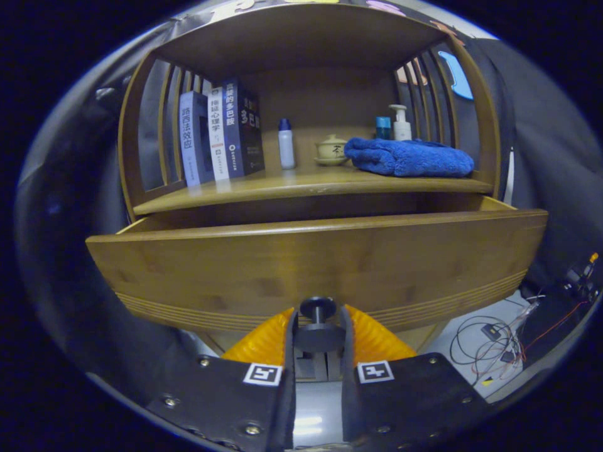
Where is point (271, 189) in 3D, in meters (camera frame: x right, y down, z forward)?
(-0.034, -0.046, 0.221)

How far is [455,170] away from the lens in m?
0.227

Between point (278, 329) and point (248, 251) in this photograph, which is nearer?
point (278, 329)

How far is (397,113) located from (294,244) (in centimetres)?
48.6

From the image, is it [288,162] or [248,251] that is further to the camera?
[288,162]

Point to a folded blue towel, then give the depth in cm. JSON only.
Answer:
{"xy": [411, 156], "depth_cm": 21.6}

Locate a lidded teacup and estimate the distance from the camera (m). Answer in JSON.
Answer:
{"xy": [332, 151], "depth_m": 0.412}

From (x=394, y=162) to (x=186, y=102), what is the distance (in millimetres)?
431

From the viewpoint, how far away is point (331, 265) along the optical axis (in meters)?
0.139

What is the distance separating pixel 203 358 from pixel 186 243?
100 millimetres

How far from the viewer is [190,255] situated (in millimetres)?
142

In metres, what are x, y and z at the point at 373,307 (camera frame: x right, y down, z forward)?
(0.060, 0.079, 0.153)

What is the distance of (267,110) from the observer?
47.9cm

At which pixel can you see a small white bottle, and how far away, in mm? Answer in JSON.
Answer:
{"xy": [286, 144], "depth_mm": 427}

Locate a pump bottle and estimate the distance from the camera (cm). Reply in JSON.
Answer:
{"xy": [400, 123], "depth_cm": 39.7}

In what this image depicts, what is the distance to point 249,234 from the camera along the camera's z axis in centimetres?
13.4

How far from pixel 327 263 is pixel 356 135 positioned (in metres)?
0.494

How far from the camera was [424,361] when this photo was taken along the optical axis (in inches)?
2.19

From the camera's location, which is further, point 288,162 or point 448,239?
point 288,162

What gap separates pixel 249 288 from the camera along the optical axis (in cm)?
15.0

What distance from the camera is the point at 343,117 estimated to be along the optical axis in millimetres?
478

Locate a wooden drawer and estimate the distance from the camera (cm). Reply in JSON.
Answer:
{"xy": [316, 263], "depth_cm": 13.9}

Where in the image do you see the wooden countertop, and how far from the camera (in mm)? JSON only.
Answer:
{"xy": [304, 188], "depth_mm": 217}
